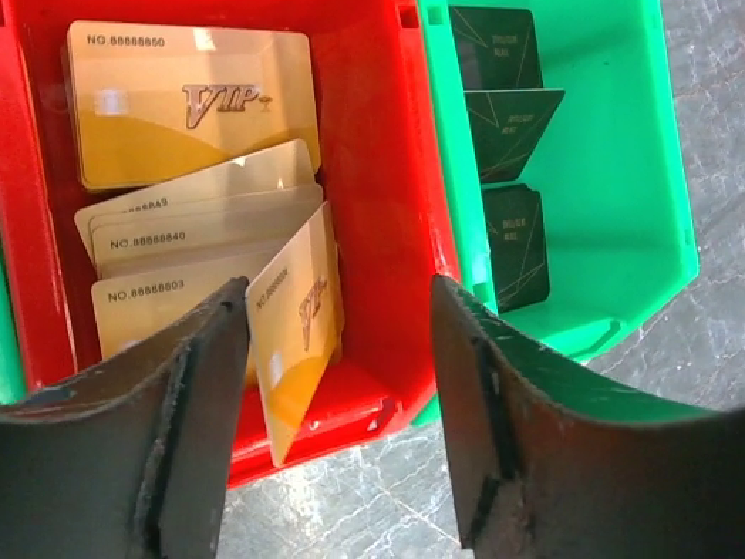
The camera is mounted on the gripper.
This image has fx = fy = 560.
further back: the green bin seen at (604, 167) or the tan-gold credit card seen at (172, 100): The green bin.
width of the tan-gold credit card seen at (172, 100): 2.0 in.
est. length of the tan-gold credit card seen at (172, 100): 3.4 in.
